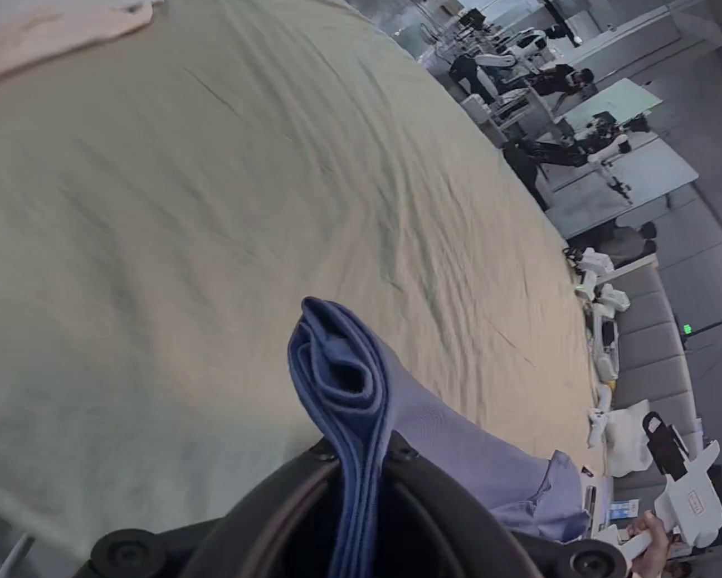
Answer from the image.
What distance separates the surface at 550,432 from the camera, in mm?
around 489 millimetres
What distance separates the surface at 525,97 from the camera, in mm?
around 3153 millimetres
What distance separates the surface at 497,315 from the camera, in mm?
around 481 millimetres
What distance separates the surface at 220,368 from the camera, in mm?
around 199 millimetres
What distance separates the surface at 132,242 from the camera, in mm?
around 183 millimetres
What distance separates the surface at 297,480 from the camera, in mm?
around 74 millimetres
